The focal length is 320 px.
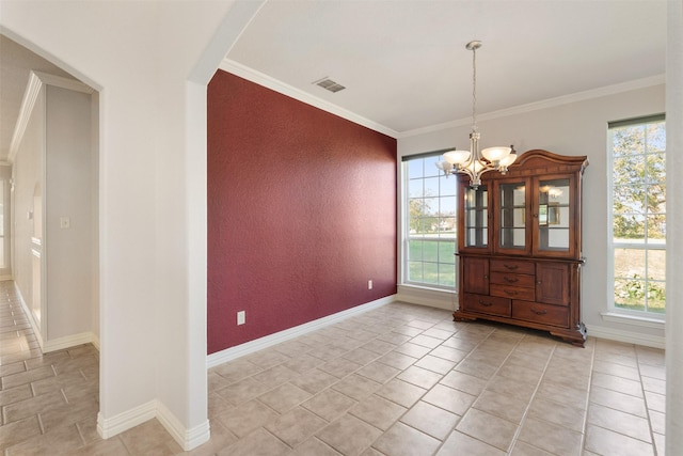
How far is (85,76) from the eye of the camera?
1853mm

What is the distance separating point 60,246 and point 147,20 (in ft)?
8.11

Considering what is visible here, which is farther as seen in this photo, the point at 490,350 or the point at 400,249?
the point at 400,249

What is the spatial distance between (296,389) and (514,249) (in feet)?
9.51

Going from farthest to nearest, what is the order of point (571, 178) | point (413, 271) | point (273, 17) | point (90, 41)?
point (413, 271), point (571, 178), point (273, 17), point (90, 41)

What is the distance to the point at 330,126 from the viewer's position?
404cm

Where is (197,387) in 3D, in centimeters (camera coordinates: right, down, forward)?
(-84, 93, 186)

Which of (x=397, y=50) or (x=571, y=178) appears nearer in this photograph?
(x=397, y=50)

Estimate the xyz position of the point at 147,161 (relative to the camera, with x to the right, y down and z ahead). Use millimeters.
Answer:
(-1255, -429, 2072)

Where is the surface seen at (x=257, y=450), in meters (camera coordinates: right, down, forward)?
(-0.47, 1.25, 1.81)

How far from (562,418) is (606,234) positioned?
93.5 inches

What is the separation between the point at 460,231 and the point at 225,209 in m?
2.88

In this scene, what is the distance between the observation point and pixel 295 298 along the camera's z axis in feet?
11.9

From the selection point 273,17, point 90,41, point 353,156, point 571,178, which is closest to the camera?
point 90,41

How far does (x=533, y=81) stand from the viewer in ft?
10.9

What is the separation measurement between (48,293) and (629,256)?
239 inches

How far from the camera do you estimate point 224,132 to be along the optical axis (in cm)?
296

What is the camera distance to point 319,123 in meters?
3.90

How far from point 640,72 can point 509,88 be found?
1169 mm

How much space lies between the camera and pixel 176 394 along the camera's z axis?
193 centimetres

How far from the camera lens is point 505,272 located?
12.5 feet

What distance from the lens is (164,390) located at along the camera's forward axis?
204 cm

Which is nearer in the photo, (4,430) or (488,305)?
(4,430)
